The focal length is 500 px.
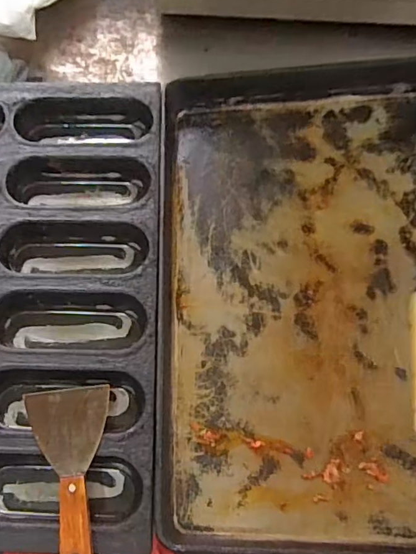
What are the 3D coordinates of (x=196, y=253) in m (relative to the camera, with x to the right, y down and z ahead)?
(-0.021, -0.022, 0.662)

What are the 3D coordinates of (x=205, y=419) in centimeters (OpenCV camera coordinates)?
(-0.6, 17.0, 55.7)

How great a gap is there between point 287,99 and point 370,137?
4.94 inches

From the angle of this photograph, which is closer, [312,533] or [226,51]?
[312,533]

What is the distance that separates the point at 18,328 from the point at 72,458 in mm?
185

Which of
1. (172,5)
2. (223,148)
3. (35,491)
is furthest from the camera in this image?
(172,5)

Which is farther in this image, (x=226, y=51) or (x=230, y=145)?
(x=226, y=51)

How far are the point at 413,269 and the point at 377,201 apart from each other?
0.337ft

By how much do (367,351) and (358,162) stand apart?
0.860 feet

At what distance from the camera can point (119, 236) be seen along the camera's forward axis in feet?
2.084

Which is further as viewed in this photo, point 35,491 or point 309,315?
point 309,315

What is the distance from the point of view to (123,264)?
2.100 feet

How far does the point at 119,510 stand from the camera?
0.500 metres

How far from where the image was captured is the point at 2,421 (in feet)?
1.738

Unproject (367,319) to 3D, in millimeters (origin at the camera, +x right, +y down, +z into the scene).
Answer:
(182, 60, 625)

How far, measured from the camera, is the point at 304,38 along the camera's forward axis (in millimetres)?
989

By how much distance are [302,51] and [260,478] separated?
0.764 meters

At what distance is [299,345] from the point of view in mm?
607

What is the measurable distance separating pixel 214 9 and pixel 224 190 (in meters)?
0.347

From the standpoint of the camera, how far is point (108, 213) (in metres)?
0.629

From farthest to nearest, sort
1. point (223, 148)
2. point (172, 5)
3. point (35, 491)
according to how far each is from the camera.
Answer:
point (172, 5) → point (223, 148) → point (35, 491)

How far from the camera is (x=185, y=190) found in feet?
2.314

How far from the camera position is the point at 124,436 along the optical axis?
502 mm
